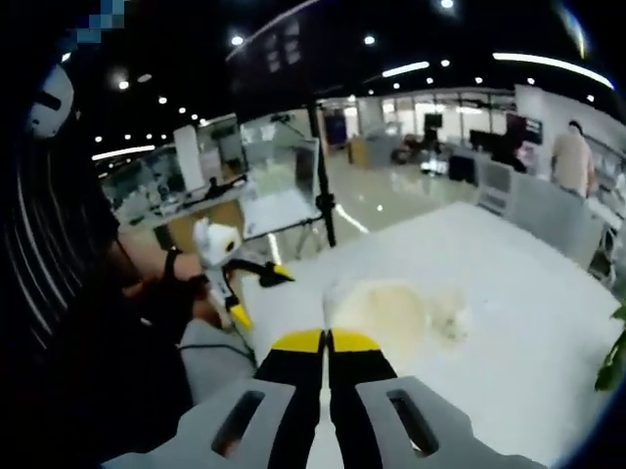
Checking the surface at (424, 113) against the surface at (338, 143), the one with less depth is the surface at (424, 113).
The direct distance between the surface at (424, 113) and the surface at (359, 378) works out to 509 centimeters.
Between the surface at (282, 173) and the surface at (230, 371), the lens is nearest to the surface at (230, 371).
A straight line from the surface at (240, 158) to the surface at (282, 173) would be 158 centimeters long.
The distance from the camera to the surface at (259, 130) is 500 centimeters.
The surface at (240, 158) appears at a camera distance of 519 centimeters.
